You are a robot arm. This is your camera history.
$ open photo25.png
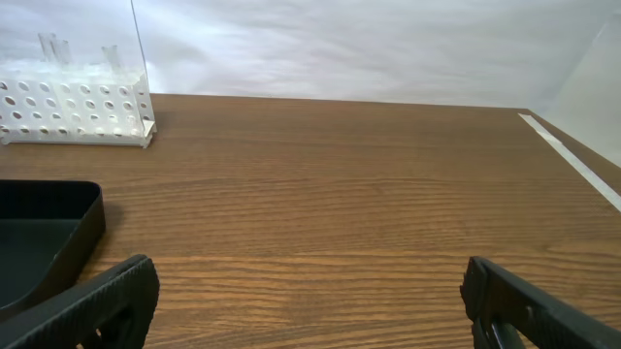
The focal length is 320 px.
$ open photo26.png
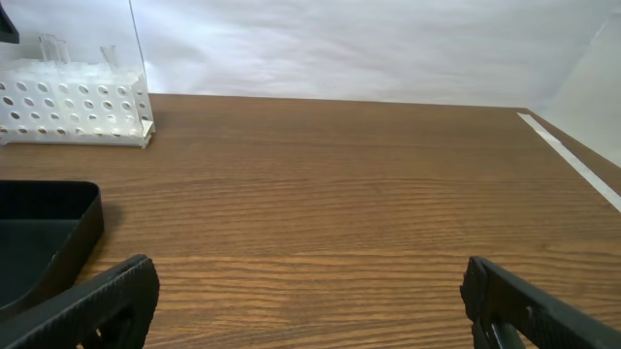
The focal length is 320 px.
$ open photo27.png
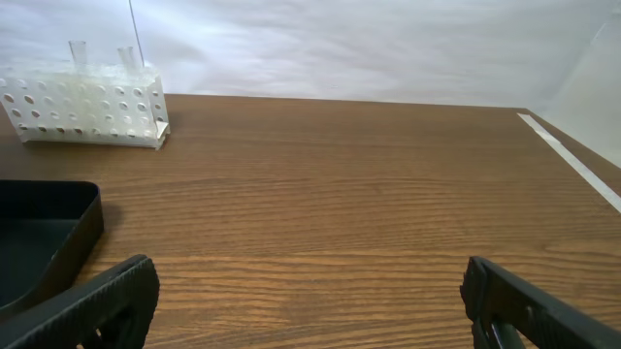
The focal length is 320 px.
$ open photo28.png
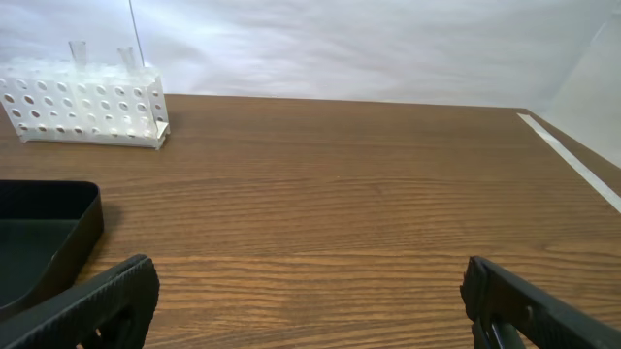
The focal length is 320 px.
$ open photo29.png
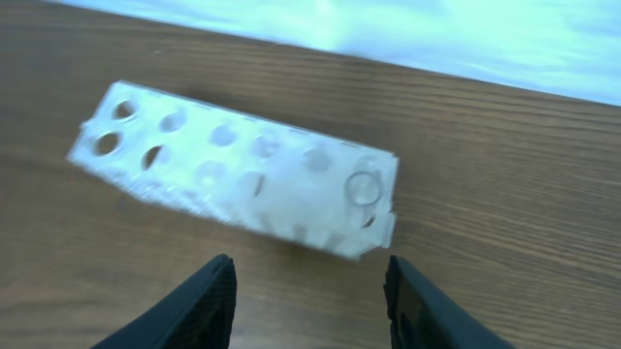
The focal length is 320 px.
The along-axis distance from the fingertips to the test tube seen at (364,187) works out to 8.4 centimeters.
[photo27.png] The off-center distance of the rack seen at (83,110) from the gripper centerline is 30.5 centimeters to the left.
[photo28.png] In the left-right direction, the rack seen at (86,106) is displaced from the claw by 30.1 centimeters to the left.
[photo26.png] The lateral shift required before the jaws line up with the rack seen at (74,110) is 31.6 centimeters to the left.
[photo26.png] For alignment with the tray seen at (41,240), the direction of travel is left.
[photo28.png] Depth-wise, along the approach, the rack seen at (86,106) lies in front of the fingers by 29.0 centimeters.
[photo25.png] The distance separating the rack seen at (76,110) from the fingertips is 43.4 centimeters.
